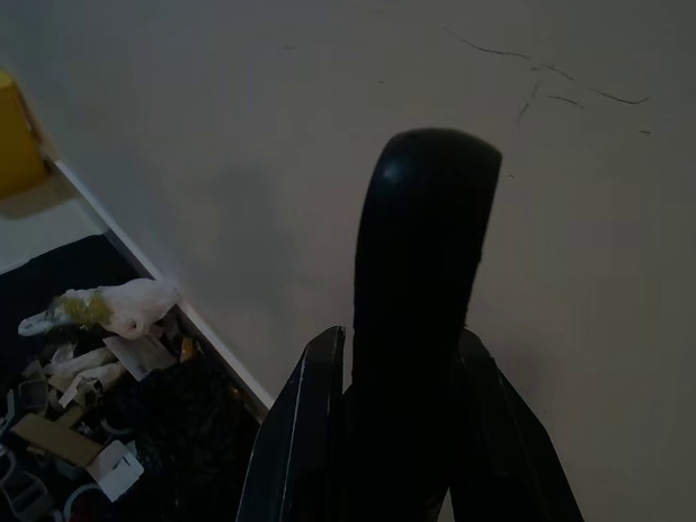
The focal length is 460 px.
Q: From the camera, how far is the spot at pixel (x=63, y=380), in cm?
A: Estimated at 74.8 centimetres.
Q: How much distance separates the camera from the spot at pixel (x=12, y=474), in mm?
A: Its depth is about 688 millimetres.
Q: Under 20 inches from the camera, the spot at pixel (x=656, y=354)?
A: Yes.
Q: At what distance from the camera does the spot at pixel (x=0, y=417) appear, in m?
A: I'd say 0.740 metres.
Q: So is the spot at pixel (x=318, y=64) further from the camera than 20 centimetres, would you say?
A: Yes.
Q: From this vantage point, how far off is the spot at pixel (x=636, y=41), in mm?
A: Looks like 175 millimetres.
